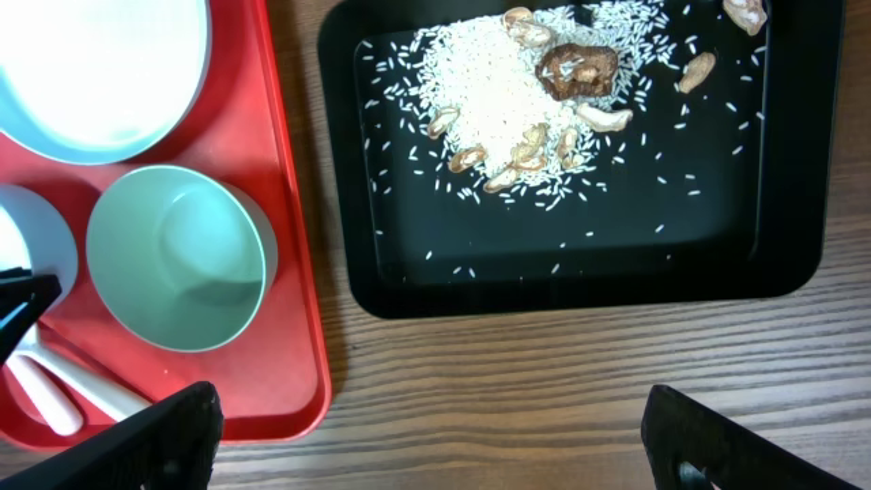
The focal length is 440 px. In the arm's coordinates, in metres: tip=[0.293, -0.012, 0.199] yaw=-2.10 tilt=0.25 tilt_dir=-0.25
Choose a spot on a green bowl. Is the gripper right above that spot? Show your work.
Green bowl: pixel (183, 249)
Going straight down, the gripper lands at: (454, 238)
Error right in the image ≈ -0.196 m
Error up in the image ≈ -0.013 m
Image right, in the arm's axes = (cos(yaw), sin(yaw)) = (cos(-2.10), sin(-2.10)) = (-0.505, -0.863)
Image up, in the arm's axes = (-sin(yaw), cos(yaw)) = (0.863, -0.505)
Move = error right × image right + error up × image up = -0.196 × (-0.505, -0.863) + (-0.013) × (0.863, -0.505) = (0.088, 0.176) m
Goal = tip + move = (0.293, -0.012) + (0.088, 0.176) = (0.381, 0.164) m
Length of the move = √(0.088² + 0.176²) = 0.197 m
Lined up (within 0.02 m)? 0.197 ≥ 0.02, so no
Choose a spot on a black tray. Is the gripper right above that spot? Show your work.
Black tray: pixel (736, 249)
Going straight down, the gripper lands at: (454, 238)
Error right in the image ≈ 0.181 m
Error up in the image ≈ -0.002 m
Image right, in the arm's axes = (cos(yaw), sin(yaw)) = (cos(-2.10), sin(-2.10)) = (-0.505, -0.863)
Image up, in the arm's axes = (-sin(yaw), cos(yaw)) = (0.863, -0.505)
Move = error right × image right + error up × image up = 0.181 × (-0.505, -0.863) + (-0.002) × (0.863, -0.505) = (-0.093, -0.155) m
Goal = tip + move = (0.293, -0.012) + (-0.093, -0.155) = (0.200, -0.167) m
Length of the move = √((-0.093)² + (-0.155)²) = 0.181 m
Lined up (within 0.02 m)? 0.181 ≥ 0.02, so no
